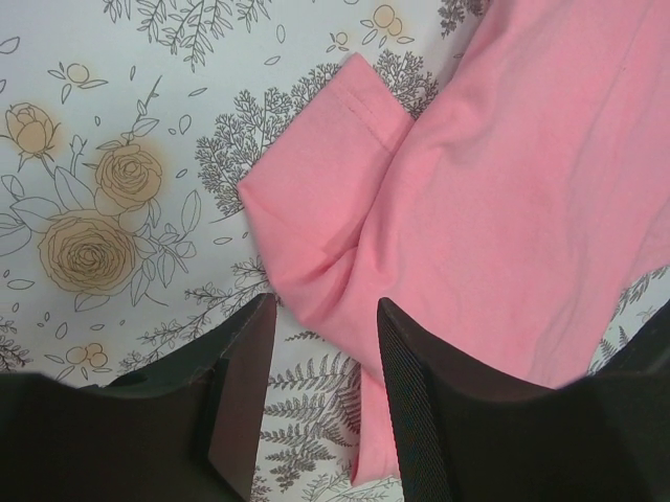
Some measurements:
(1) Of pixel (447, 62) and pixel (23, 219), which one is farther from the camera?
A. pixel (23, 219)
B. pixel (447, 62)
Solution: B
(2) Please determine how far apart pixel (447, 62) and pixel (130, 289) are.
A. 9 cm
B. 29 cm
C. 20 cm
D. 14 cm
Solution: C
(3) Now find how far pixel (242, 204) is from pixel (286, 192). A rough figure will do.
Solution: 2 cm.
